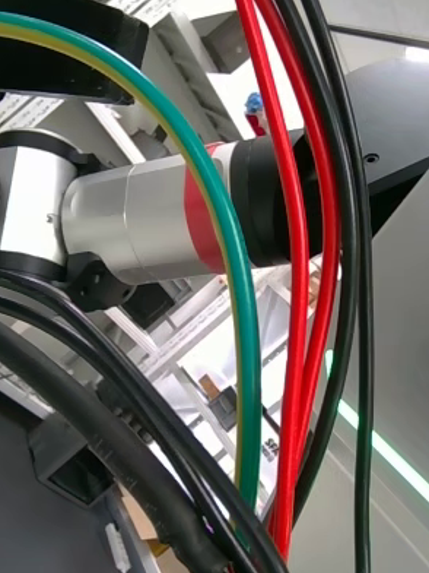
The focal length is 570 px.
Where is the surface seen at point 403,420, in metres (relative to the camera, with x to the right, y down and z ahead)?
(0.063, 0.044, 0.183)

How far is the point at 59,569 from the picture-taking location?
2272mm

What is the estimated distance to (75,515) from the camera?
2772 millimetres

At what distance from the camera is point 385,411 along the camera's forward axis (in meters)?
0.190

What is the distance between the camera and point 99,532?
2881 millimetres

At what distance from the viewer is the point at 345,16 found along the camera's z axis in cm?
303.5

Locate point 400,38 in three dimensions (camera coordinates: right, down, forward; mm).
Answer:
(844, -1112, 2676)

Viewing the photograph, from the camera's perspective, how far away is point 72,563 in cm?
239.5

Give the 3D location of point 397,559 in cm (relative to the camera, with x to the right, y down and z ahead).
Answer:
(5.9, 8.7, 17.1)

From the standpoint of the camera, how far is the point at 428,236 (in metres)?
0.207

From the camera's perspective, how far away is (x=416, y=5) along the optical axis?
241.0 centimetres

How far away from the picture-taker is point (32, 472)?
274.7cm

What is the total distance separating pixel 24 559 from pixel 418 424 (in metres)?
2.321
